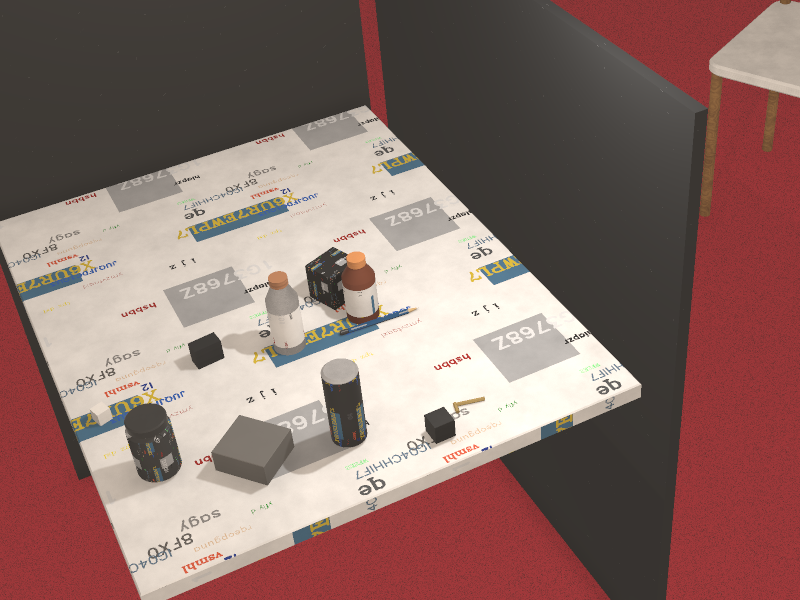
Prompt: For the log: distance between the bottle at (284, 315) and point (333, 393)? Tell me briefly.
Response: It comes to 0.2 meters.

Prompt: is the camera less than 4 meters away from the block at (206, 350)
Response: yes

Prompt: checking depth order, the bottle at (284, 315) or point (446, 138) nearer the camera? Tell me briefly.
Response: The bottle at (284, 315) is in front.

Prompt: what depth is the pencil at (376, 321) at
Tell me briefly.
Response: Close to 2.0 meters.

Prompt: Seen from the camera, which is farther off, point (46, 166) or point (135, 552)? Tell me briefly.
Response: Point (46, 166) is further.

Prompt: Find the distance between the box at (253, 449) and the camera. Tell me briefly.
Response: It's roughly 1.7 meters from the lens.

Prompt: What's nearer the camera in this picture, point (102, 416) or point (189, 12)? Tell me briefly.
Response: Looks like point (102, 416).

